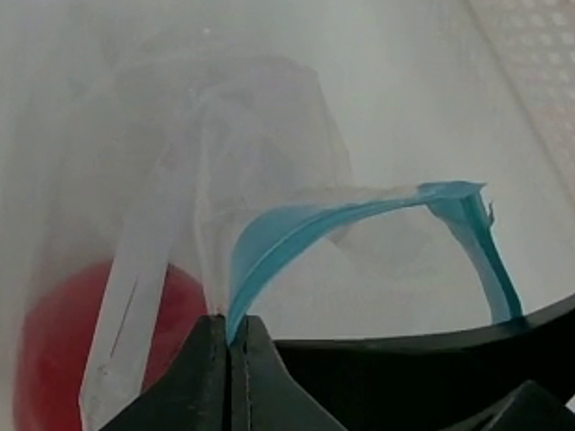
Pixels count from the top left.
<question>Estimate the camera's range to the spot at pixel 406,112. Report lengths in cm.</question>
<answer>36.6 cm</answer>
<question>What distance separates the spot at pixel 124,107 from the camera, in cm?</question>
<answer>27.8 cm</answer>
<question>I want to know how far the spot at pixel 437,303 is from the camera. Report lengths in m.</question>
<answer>0.360 m</answer>
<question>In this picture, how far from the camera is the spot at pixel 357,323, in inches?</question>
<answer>13.4 in</answer>
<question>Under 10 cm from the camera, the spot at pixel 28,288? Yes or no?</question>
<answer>no</answer>
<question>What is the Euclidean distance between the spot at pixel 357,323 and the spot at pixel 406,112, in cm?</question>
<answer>10.7 cm</answer>
